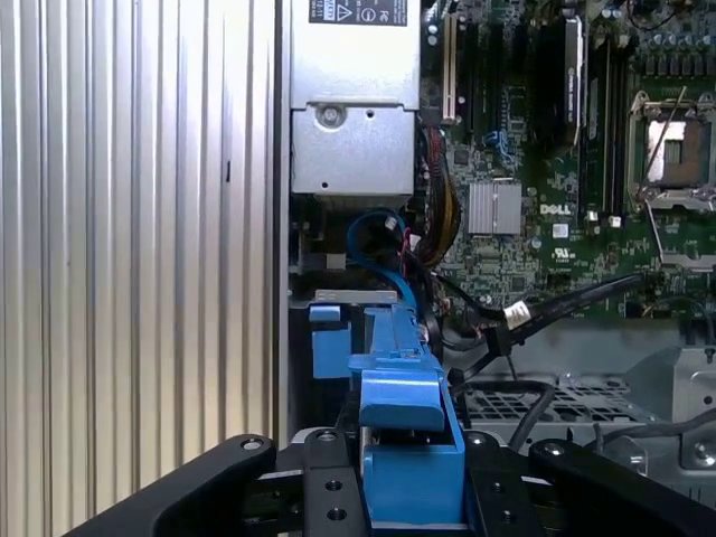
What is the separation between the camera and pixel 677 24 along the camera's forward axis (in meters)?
0.363

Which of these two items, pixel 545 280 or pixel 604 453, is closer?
pixel 604 453

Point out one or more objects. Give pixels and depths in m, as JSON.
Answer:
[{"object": "disk", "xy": [403, 392], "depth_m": 0.109}]

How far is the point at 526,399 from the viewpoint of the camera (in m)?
0.347

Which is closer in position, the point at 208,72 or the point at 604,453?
the point at 604,453

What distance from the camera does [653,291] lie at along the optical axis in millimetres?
373

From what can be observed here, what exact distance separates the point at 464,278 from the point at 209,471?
306 millimetres

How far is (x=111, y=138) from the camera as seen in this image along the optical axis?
38.2cm

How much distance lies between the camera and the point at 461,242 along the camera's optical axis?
371 mm

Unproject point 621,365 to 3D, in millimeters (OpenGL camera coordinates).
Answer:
(235, -82, -393)

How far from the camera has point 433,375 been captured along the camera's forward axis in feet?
0.374

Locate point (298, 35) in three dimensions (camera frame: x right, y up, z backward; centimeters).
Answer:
(-3.0, 11.9, -22.0)

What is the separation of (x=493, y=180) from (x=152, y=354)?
0.331m

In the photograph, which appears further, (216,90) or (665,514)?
(216,90)

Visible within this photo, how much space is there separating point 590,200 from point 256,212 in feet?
0.915

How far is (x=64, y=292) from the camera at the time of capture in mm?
385

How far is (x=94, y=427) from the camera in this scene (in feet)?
1.283

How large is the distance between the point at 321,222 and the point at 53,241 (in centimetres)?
26.4
